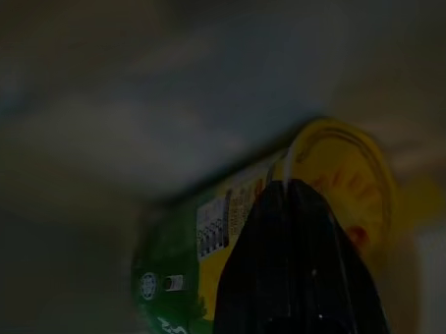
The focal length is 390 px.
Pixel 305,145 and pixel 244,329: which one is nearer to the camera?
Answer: pixel 244,329
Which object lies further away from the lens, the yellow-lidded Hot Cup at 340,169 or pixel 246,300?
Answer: the yellow-lidded Hot Cup at 340,169
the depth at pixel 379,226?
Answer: about 14.1cm
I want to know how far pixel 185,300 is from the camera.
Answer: about 14.5cm
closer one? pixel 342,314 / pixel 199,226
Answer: pixel 342,314
